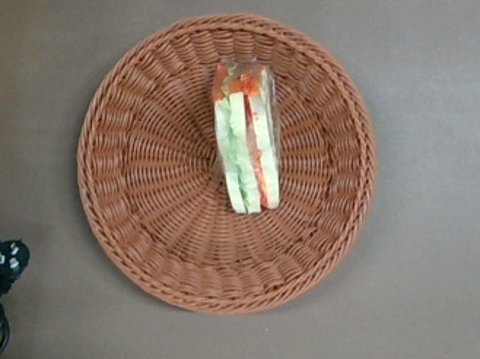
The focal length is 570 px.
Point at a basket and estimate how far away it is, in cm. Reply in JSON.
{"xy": [140, 151], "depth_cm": 58.9}
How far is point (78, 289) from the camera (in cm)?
60.7
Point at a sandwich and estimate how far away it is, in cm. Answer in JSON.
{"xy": [244, 137], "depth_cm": 49.7}
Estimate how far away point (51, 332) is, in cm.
61.0
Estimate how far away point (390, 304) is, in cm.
61.4
